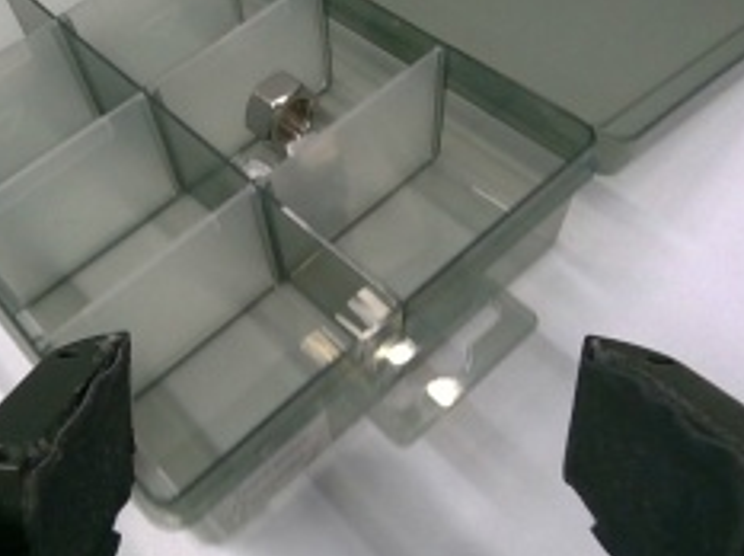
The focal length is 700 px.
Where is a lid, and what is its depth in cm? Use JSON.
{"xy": [611, 23], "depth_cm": 23.0}
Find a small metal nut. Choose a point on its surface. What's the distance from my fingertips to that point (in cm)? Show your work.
Where the fingertips would meet: pixel (338, 366), depth: about 11.2 cm
Small metal nut: pixel (282, 103), depth: about 21.5 cm
Forward = object depth - fingertip depth = 21.5 - 11.2 = 10.3 cm
Right of the fingertips: about -0.9 cm
Down from the fingertips: about -7.5 cm
Total distance = sqrt(forward^2 + right^2 + down^2) = sqrt(10.3^2 + (-0.9)^2 + (-7.5)^2) = 12.8 cm
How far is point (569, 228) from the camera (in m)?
0.19
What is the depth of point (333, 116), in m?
0.23
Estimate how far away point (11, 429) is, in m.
0.07
